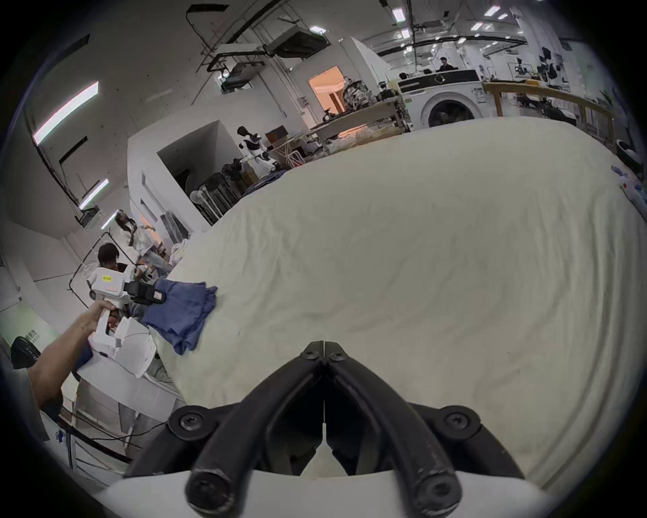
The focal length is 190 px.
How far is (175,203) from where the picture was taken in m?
3.226

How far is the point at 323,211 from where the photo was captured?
43.7cm

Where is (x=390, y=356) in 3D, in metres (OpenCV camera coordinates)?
(0.064, 0.093, 0.161)

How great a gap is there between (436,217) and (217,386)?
1.406 feet

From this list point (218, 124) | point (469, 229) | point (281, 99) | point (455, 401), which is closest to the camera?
point (455, 401)

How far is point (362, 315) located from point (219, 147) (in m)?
5.887

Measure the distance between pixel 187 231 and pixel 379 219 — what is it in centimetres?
462.0

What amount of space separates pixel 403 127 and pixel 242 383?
1787 mm

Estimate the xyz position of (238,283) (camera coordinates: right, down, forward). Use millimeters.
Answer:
(-188, 54, 396)

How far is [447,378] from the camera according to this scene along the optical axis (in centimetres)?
11.9

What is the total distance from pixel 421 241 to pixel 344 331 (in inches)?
6.15

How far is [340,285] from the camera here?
10.15 inches

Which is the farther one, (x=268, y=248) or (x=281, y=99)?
(x=281, y=99)

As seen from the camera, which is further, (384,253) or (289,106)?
(289,106)

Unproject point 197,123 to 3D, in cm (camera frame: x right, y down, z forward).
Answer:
(-302.3, -327.3, 318.2)

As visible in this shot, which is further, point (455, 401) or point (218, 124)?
point (218, 124)

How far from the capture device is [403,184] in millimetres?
364

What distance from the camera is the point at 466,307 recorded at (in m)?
0.152

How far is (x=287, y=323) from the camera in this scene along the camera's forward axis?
0.834 ft

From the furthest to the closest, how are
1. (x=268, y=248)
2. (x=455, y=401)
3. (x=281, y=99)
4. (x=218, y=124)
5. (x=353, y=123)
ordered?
(x=281, y=99) > (x=218, y=124) > (x=353, y=123) > (x=268, y=248) > (x=455, y=401)

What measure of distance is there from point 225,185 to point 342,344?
17.322ft

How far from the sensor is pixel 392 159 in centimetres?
50.5

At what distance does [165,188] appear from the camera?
3009mm
